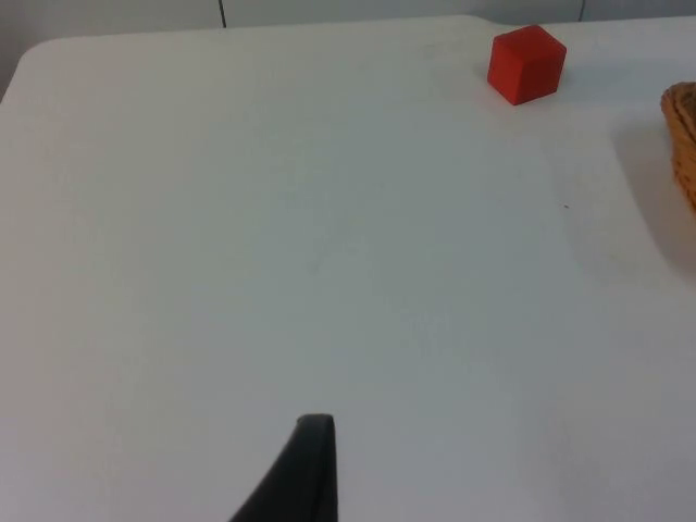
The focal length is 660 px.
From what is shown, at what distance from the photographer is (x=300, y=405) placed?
43.4 cm

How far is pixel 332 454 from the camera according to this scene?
102mm

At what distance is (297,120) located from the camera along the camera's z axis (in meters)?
0.630

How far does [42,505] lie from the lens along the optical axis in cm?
39.4

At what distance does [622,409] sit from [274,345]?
233 mm

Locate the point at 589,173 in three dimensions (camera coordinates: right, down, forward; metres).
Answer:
(0.203, -0.085, 0.575)

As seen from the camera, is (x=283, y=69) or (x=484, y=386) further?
(x=283, y=69)

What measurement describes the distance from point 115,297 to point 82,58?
336 millimetres

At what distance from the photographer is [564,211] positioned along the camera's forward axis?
1.791 feet

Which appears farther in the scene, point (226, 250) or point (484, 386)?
point (226, 250)

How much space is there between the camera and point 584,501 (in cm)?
39.2

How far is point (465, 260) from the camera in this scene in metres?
0.514

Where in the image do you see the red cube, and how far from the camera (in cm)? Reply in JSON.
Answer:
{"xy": [526, 64], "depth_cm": 60.5}

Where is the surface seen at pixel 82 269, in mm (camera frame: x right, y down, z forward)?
(-207, -3, 514)

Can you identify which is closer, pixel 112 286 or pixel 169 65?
pixel 112 286

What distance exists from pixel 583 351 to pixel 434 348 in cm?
10.1

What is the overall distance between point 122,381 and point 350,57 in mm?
417

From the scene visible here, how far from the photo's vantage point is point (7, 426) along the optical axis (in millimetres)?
428
